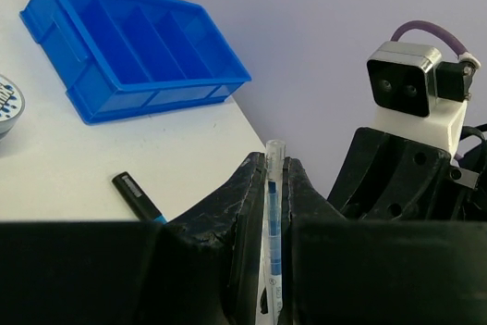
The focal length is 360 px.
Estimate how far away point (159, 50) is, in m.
0.613
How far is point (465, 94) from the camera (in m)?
0.217
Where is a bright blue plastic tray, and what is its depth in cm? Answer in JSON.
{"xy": [141, 35], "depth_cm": 62.3}
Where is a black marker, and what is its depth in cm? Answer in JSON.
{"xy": [125, 183], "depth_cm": 45.0}
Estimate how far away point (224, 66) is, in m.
0.751
